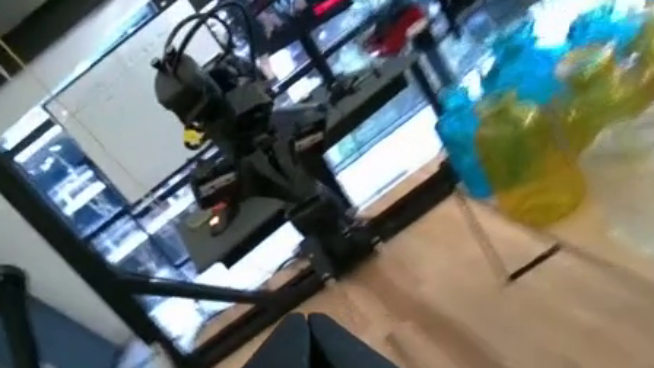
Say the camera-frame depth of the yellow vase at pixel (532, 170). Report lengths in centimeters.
approximately 37.9 cm

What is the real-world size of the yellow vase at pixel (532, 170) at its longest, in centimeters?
approximately 11.3 cm

